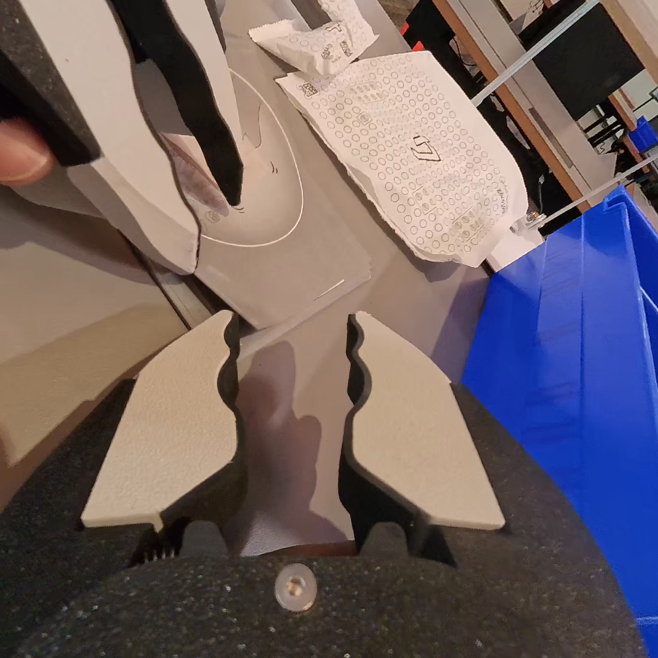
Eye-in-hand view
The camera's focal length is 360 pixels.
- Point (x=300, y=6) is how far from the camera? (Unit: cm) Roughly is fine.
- around 32 cm
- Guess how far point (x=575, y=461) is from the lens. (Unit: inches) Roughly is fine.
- around 6 in
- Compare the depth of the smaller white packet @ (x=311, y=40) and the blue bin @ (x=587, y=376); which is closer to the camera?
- the blue bin
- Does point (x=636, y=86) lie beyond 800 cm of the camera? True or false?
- false
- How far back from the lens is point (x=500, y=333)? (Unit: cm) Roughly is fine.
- around 26 cm
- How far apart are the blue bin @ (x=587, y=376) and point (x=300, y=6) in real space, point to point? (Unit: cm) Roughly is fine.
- around 37 cm
